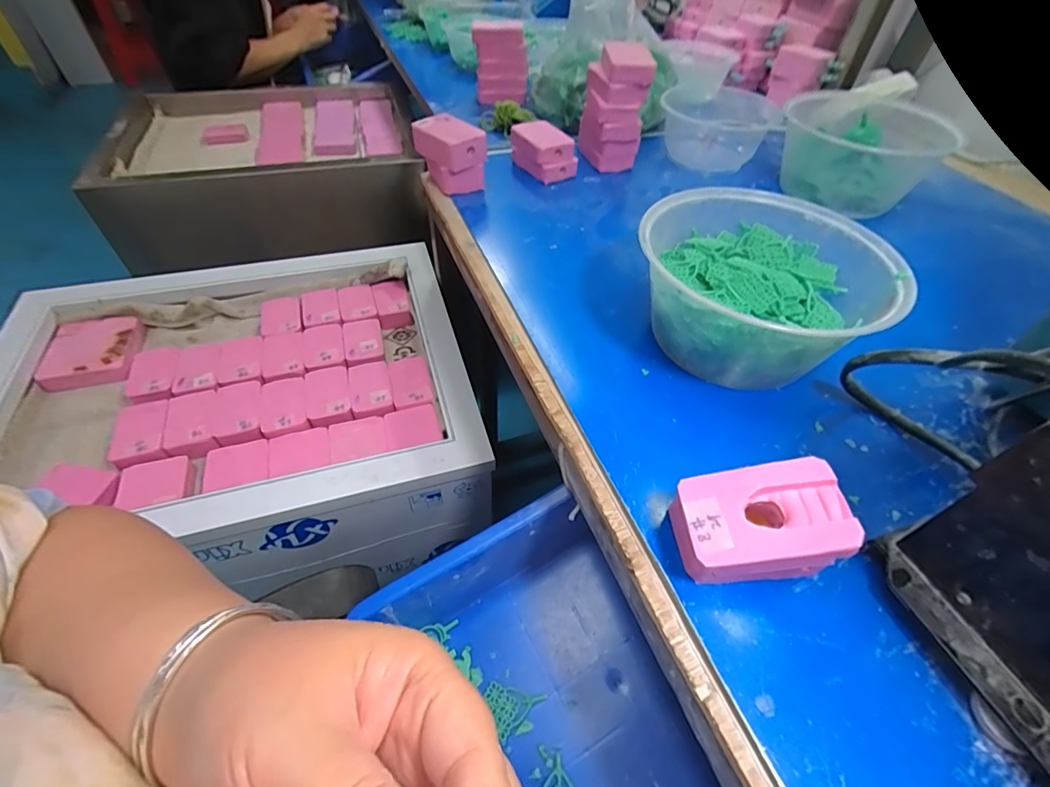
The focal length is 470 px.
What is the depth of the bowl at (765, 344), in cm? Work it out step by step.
Opposite edges: (650, 287), (918, 287)
Physical size ~ 18.9 cm
Size in the image = 918 - 650 = 268 px
Distance from the camera = focal length * physical size / size in the image = 470 * 18.9 / 268 = 33.1 cm
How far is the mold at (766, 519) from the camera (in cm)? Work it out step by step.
Opposite edges: (675, 540), (849, 507)
Physical size ~ 8.7 cm
Size in the image = sqrt((849 - 675)**2 + (540 - 507)**2) = 177 px
Distance from the camera = focal length * physical size / size in the image = 470 * 8.7 / 177 = 23.1 cm
